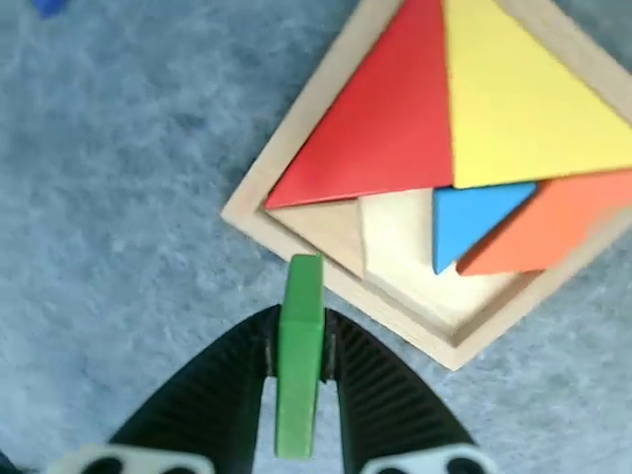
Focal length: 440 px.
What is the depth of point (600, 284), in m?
0.178
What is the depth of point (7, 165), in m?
0.171
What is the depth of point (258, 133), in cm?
16.1
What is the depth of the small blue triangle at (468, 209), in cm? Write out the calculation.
True size ≈ 2.2 cm
Edges: (450, 188), (489, 232)
Apparent size = sqrt((489 - 450)^2 + (232 - 188)^2) = 59 px
Depth = focal length * true size / apparent size = 440 * 2.2 / 59 = 16.4 cm
